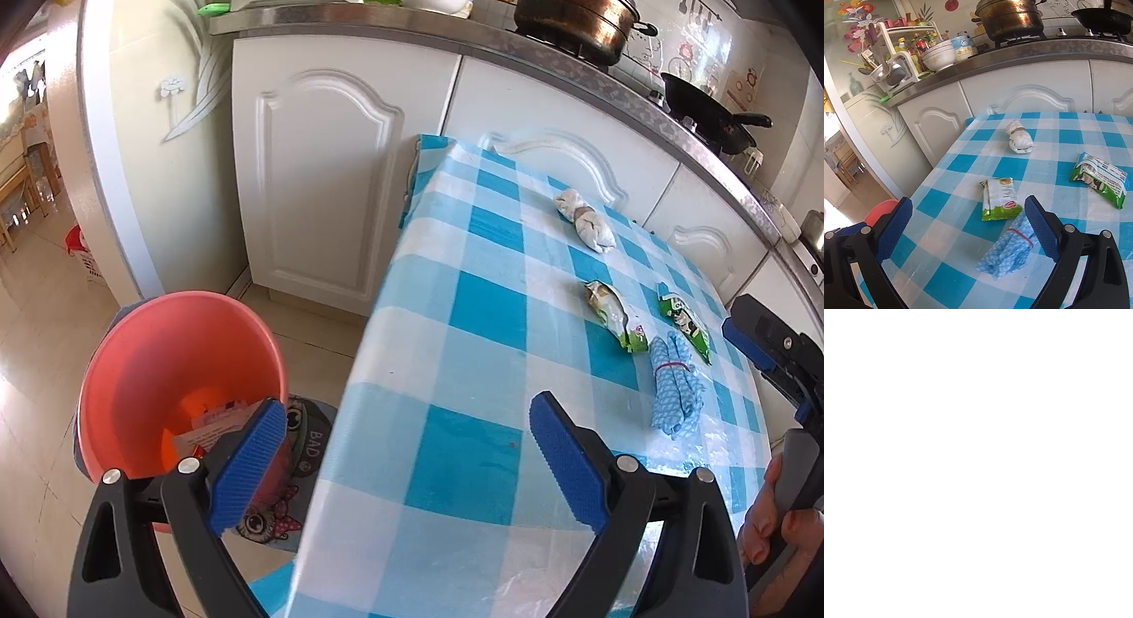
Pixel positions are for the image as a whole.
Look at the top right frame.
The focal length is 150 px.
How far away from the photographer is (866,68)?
1.362 ft

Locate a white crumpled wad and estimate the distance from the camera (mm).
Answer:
(1020,140), 276 mm

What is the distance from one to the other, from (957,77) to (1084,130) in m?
0.407

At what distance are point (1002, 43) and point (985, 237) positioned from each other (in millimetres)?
709

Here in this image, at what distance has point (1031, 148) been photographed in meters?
0.283

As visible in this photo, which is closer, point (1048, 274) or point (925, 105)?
point (1048, 274)

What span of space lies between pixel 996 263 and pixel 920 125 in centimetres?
68.3

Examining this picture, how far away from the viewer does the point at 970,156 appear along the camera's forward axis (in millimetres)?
340

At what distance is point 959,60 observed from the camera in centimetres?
54.5

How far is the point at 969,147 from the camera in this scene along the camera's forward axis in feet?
1.231

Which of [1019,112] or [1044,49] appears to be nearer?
[1044,49]

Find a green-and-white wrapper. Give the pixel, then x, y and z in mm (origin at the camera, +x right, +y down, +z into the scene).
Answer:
(1000, 198), at (31, 61, 200)

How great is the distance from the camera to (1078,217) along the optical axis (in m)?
0.155

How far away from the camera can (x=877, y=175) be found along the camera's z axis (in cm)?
62.2

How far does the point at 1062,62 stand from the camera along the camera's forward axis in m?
0.293

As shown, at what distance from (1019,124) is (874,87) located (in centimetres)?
76.2

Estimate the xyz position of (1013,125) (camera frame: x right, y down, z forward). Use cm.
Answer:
(7.8, -6.5, 32.5)

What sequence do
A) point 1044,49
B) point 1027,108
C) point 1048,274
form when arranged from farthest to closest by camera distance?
point 1027,108, point 1044,49, point 1048,274

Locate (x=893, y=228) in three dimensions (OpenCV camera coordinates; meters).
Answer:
(-0.051, 0.046, 0.073)
